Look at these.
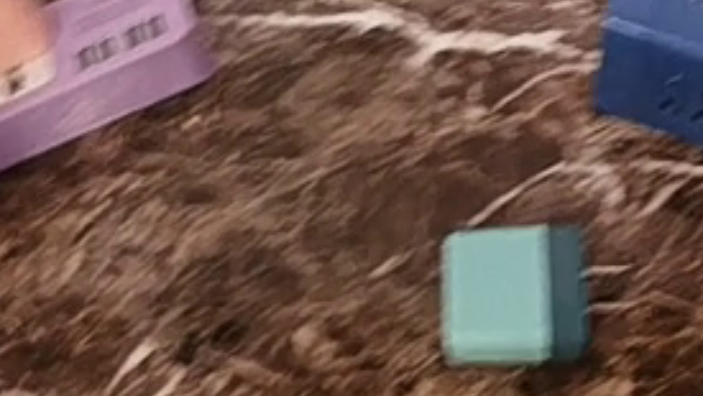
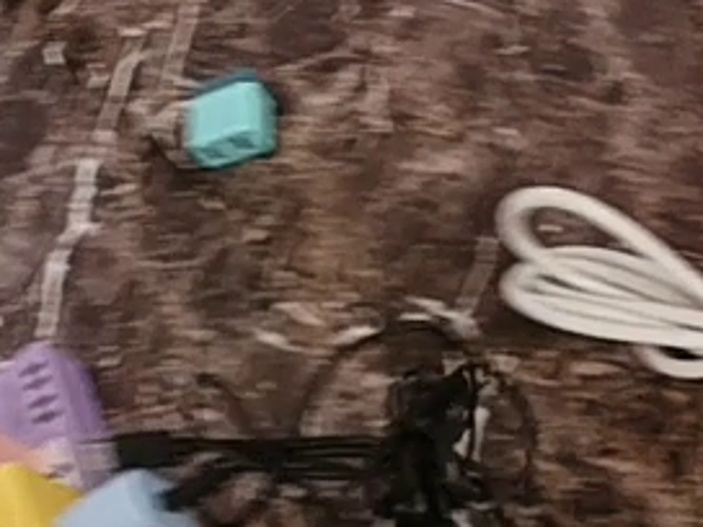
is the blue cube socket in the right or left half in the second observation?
Left.
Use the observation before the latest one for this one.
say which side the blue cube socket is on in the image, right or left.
Right.
